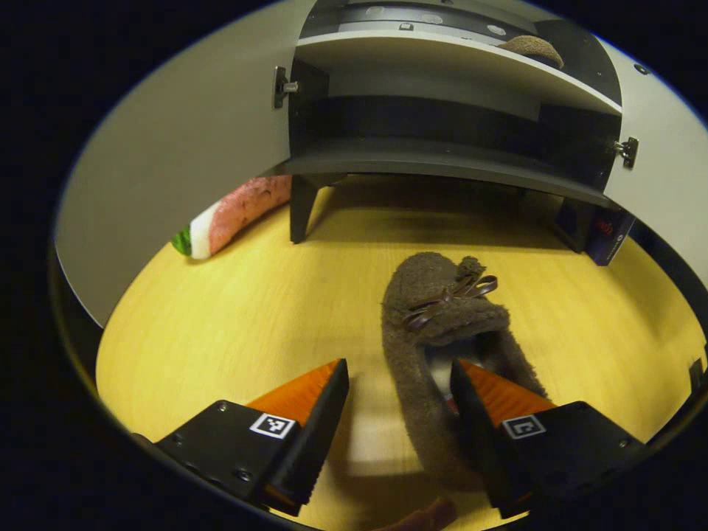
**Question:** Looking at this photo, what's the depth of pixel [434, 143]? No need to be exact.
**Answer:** Estimated at 0.33 metres.

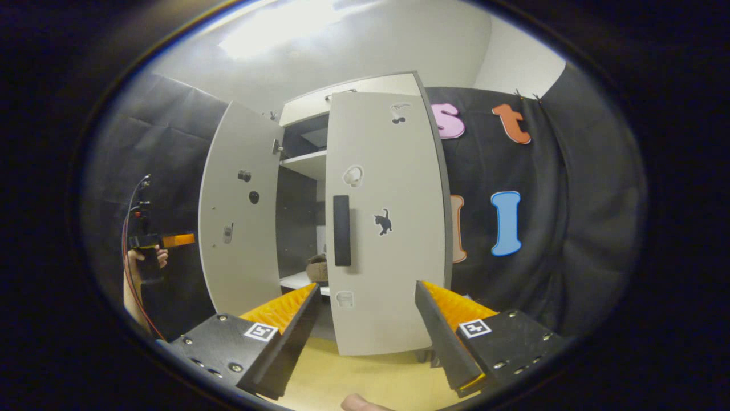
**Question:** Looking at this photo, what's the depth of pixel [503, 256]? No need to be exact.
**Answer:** Estimated at 0.63 metres.

